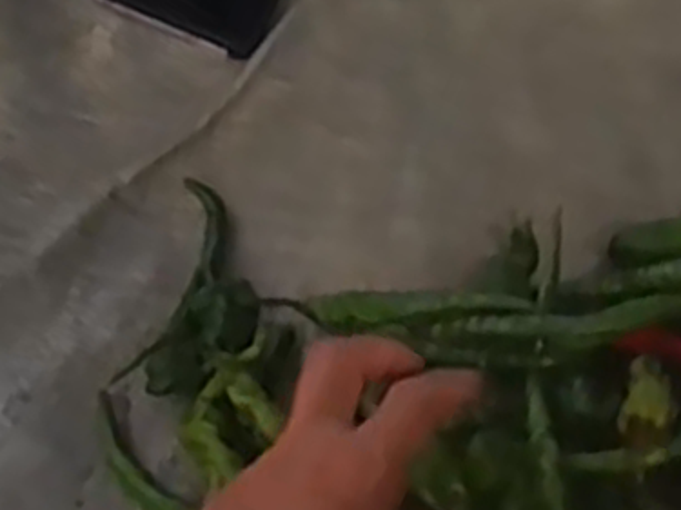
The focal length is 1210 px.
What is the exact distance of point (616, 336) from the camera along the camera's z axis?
466 mm

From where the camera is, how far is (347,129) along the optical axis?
58.6cm

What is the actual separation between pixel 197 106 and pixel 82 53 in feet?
0.22

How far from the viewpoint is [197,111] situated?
57.7 centimetres

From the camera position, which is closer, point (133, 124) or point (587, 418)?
point (587, 418)

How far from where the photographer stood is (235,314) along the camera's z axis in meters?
0.51

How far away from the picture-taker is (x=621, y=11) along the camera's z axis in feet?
1.97

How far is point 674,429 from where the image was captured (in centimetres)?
44.0

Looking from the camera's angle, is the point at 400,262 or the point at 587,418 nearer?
the point at 587,418

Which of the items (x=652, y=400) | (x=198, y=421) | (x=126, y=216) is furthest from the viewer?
(x=126, y=216)

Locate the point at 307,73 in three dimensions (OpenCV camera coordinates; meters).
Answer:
(-0.016, -0.089, 0.597)

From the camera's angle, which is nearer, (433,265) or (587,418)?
(587,418)

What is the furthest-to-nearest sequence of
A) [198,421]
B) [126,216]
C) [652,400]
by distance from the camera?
[126,216], [198,421], [652,400]

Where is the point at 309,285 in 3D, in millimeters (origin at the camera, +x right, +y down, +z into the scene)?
(-13, 13, 527)

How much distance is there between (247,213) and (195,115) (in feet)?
0.18

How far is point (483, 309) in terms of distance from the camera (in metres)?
0.48

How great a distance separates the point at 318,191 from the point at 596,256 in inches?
5.17

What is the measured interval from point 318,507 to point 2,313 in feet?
0.70

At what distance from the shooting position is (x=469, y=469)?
46.4 centimetres

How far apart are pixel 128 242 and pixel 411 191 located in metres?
0.13

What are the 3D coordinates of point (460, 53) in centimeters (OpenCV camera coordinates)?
(6.0, -10.1, 60.4)

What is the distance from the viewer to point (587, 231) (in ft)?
1.78

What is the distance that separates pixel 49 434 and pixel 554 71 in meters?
0.29
